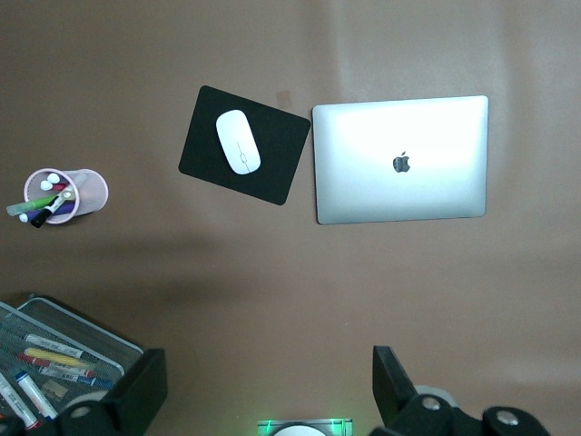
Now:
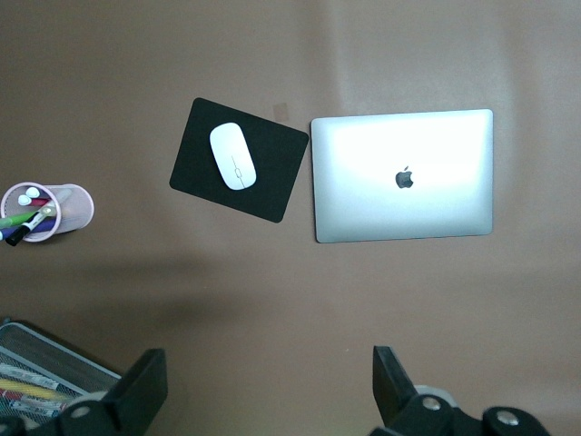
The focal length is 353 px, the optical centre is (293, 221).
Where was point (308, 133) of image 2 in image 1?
[309, 119]
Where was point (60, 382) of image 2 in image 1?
[84, 350]
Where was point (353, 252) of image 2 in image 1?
[352, 233]
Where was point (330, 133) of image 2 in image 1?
[331, 119]
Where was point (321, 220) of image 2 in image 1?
[322, 202]
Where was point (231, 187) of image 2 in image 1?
[236, 172]
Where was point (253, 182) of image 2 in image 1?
[258, 166]
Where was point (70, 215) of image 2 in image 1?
[87, 199]
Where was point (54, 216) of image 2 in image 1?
[73, 200]
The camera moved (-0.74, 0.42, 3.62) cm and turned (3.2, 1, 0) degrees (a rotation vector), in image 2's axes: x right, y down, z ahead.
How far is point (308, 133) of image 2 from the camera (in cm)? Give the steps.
In image 1: (309, 119)
Lens distortion: small
Without the rotation = (309, 119) rotated by (-3.2, -1, 0) degrees = (303, 140)
Parallax in y = 140 − 133 = 7 px, too small to triangulate
Depth ≈ 59.4 cm
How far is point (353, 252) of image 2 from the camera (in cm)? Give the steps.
In image 1: (352, 233)
Lens distortion: small
Without the rotation = (352, 233) rotated by (-3.2, -1, 0) degrees = (346, 253)
Parallax in x = 346 − 353 = -7 px, too small to triangulate
Depth ≈ 61.4 cm
